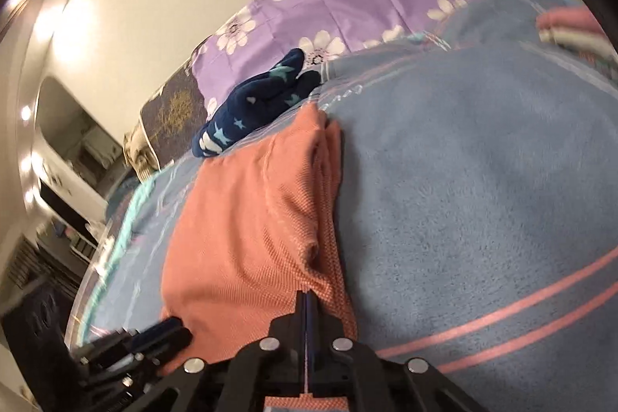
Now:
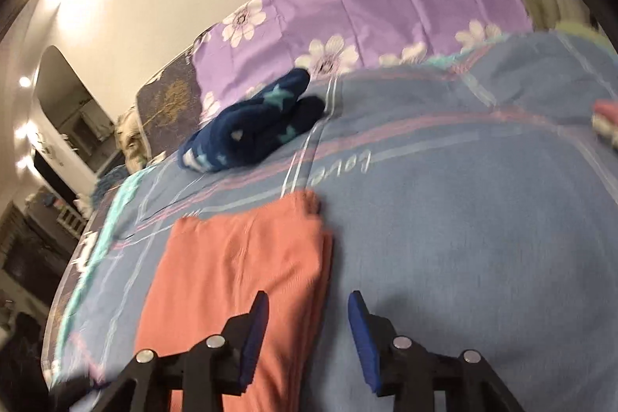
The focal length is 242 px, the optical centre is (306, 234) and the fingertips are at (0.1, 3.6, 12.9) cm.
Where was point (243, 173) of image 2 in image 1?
[260, 131]
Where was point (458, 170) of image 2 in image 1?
[437, 76]
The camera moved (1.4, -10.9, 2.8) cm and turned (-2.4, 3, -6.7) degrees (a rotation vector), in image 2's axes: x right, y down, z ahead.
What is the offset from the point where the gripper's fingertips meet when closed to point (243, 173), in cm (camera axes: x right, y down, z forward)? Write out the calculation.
Same point in image 1: (260, 131)
Lens distortion: too large to triangulate
Estimated depth ≈ 33.1 cm
Right of the camera ≈ -9.0 cm
Down from the camera ≈ -8.8 cm
From the fingertips = (right, down, depth) - fingertips = (-9.0, -8.8, 33.1) - (0.1, 3.6, 12.9) = (-9.1, -12.4, 20.2) cm
Between the fingers? no
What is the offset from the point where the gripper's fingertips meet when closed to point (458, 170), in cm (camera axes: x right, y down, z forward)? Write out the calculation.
Same point in image 1: (437, 76)
Lens distortion: too large to triangulate
Estimated depth ≈ 15.5 cm
Right of the camera ≈ 11.7 cm
Down from the camera ≈ -5.0 cm
From the fingertips = (right, down, depth) - fingertips = (11.7, -5.0, 15.5) - (0.1, 3.6, 12.9) = (11.6, -8.6, 2.6) cm
Between the fingers? no
